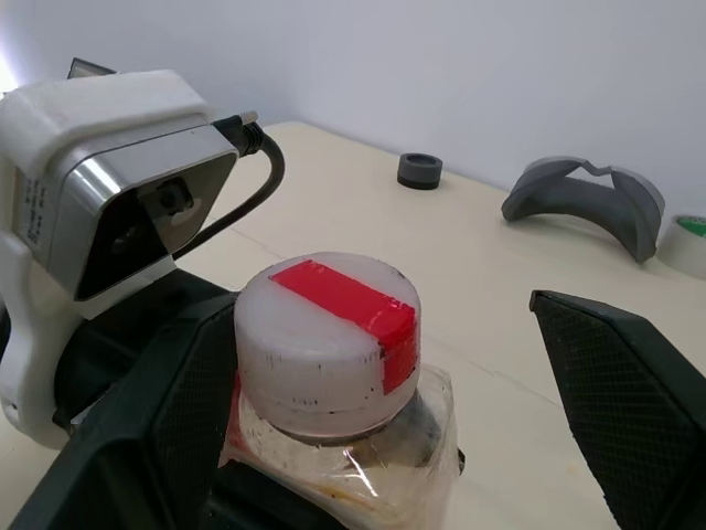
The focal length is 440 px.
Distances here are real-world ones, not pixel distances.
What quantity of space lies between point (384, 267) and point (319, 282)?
17 mm

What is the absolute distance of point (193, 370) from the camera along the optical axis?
0.069 meters

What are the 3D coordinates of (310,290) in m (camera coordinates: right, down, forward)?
(-0.008, 0.006, 0.093)

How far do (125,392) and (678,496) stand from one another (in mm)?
80

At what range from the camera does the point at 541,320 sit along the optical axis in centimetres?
9.7

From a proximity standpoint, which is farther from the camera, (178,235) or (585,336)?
(178,235)

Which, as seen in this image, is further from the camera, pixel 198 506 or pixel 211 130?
pixel 211 130

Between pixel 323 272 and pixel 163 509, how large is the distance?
0.053 m

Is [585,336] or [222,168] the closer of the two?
[585,336]

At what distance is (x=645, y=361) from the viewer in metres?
0.067

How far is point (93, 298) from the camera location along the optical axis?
119 mm

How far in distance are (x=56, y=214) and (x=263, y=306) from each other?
0.048 m

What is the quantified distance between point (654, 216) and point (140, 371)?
565 millimetres

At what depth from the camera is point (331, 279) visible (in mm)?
96

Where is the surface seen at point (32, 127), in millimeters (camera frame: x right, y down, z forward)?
(-62, -27, 85)

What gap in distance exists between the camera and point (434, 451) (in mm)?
103

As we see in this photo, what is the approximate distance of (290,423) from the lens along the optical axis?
88mm

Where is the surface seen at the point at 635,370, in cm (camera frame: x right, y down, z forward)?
(4.5, 1.7, 6.7)

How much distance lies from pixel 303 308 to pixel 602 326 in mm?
55

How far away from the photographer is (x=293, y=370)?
81mm

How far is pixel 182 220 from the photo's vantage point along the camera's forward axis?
119mm
